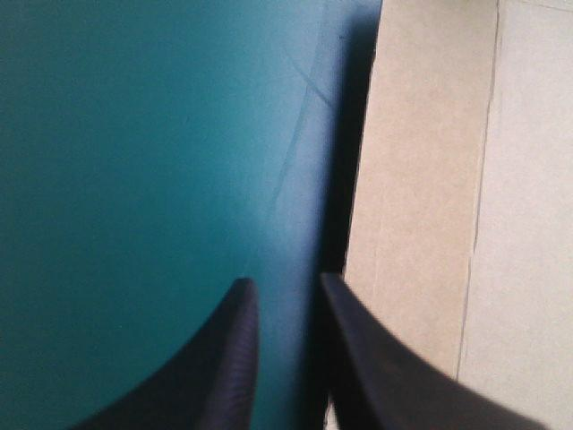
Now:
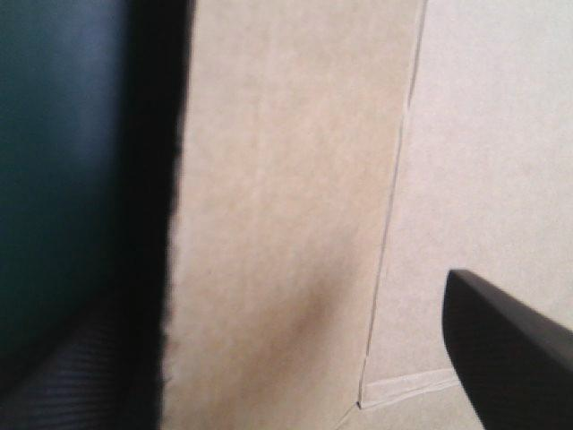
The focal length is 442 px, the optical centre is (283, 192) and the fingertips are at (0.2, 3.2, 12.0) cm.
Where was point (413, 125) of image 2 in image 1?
[478, 264]
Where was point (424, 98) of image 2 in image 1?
[485, 249]
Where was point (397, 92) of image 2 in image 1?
[463, 245]
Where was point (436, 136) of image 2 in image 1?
[496, 272]
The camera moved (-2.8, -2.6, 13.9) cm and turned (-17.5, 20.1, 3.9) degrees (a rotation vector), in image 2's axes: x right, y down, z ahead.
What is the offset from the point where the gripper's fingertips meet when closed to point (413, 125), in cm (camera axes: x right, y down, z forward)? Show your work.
Match in image 1: (478, 264)
Lens distortion: small
Corrected for the turn = (478, 264) rotated by (17.5, -20.1, -3.9) degrees = (310, 119)
Disparity in x = 310 - 413 = -103 px
Pixels from centre = 310 - 283 = 27 px
Depth = (focal length * move right - pixels from centre * move ahead) / disparity = (442 * (-2.8) - 27 * 13.9) / (-103) = (-1237.6 - 375.3) / (-103) = -1612.9 / (-103) = 15.7 cm
Right of the camera = (x - centre x) * depth / focal length = (413 - 283) * 15.7 / 442 = 4.6 cm
Down from the camera = (y - centre y) * depth / focal length = (125 - 192) * 15.7 / 442 = -2.4 cm
Offset = (right, down, depth) - fingertips = (4.6, -2.4, 15.7) - (0.2, 3.2, 12.0) = (4.4, -5.6, 3.7) cm
Between the fingers? no
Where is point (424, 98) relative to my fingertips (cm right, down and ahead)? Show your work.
Match in image 1: (485, 249)
Lens distortion: small
Corrected for the turn = (485, 249) rotated by (17.5, -20.1, -3.9) degrees = (316, 105)
Disparity in x = 316 - 424 = -108 px
Pixels from centre = 316 - 283 = 33 px
Depth = (focal length * move right - pixels from centre * move ahead) / disparity = (442 * (-2.8) - 33 * 13.9) / (-108) = (-1237.6 - 458.7) / (-108) = -1696.3 / (-108) = 15.7 cm
Right of the camera = (x - centre x) * depth / focal length = (424 - 283) * 15.7 / 442 = 5.0 cm
Down from the camera = (y - centre y) * depth / focal length = (98 - 192) * 15.7 / 442 = -3.3 cm
Offset = (right, down, depth) - fingertips = (5.0, -3.3, 15.7) - (0.2, 3.2, 12.0) = (4.8, -6.5, 3.7) cm
Between the fingers? no
